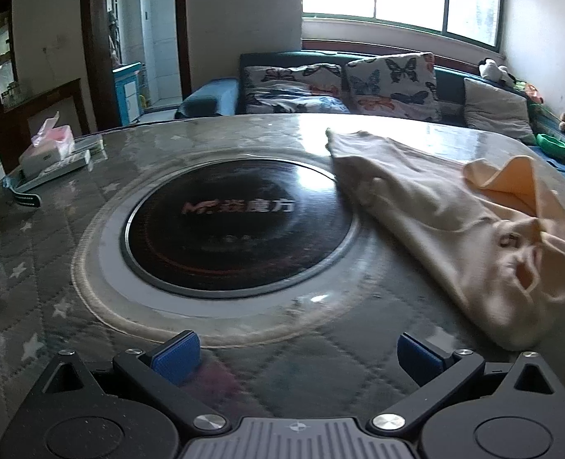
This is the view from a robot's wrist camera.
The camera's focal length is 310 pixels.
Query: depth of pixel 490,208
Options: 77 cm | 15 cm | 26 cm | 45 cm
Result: 26 cm
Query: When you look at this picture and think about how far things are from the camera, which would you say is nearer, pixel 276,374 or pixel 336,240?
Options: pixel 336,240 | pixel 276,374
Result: pixel 276,374
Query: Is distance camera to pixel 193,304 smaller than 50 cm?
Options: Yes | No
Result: Yes
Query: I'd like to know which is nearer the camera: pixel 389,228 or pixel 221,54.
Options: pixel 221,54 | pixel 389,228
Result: pixel 389,228
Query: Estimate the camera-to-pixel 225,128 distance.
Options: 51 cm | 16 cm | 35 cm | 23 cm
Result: 51 cm
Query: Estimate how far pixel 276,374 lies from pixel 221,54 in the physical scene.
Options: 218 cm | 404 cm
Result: 218 cm
